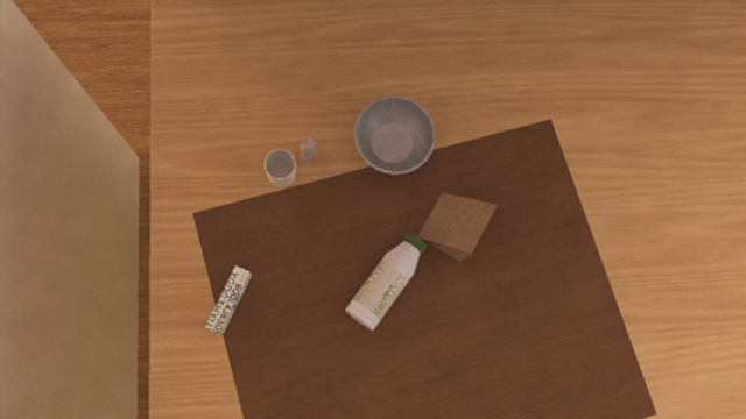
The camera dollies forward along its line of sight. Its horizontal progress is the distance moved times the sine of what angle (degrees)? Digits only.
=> 14
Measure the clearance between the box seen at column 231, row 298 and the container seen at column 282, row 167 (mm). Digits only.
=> 117
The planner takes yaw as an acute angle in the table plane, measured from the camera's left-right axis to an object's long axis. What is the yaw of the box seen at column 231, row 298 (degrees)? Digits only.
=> 66
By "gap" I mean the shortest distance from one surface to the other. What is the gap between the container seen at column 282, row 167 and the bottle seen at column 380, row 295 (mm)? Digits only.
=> 154
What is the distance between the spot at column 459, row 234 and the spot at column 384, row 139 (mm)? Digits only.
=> 169
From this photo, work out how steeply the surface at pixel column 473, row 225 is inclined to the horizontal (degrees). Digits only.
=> 46
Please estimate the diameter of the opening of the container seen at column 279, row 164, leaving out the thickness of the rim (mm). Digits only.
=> 37
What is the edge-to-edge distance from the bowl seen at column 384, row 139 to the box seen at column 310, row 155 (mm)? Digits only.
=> 49
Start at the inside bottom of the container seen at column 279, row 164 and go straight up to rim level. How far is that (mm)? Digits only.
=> 40
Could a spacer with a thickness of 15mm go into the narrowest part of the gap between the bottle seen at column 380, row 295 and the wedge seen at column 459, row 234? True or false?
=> false
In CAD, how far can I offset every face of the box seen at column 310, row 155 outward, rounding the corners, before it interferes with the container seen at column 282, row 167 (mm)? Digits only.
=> 13
